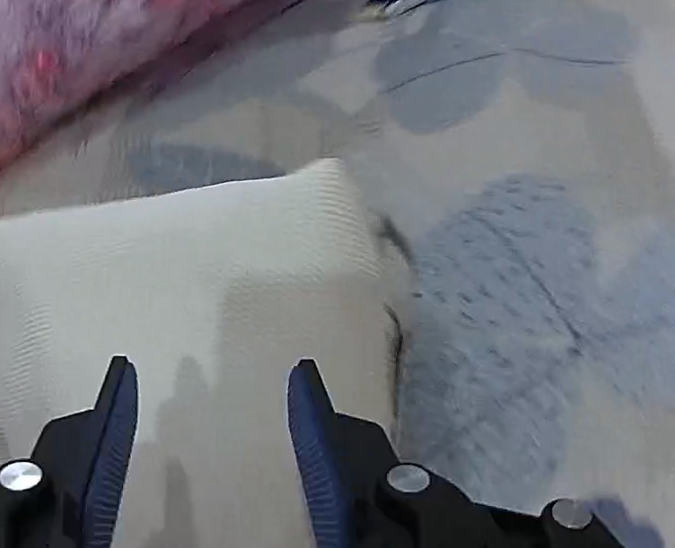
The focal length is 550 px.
Say the depth of the surface at column 555, row 186. [centimetres] Format: JSON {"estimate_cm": 33.0}
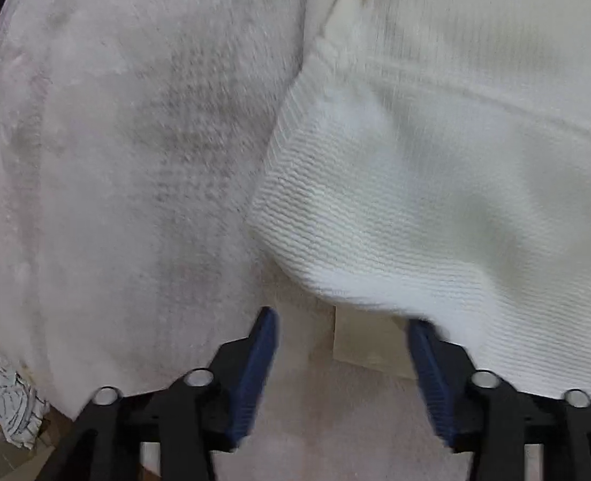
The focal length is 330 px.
Say the depth of the surface at column 558, row 286. [centimetres] Format: JSON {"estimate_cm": 12.0}
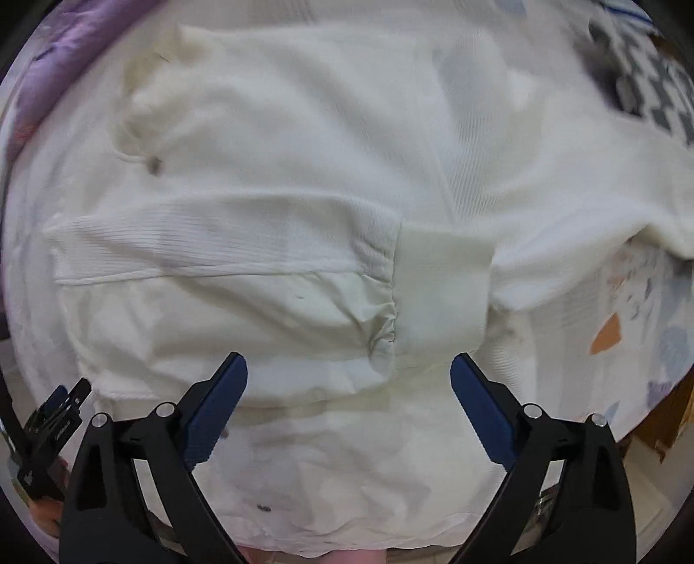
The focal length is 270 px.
Say the depth of the surface at column 459, row 414. [centimetres] Format: JSON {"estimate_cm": 19.3}
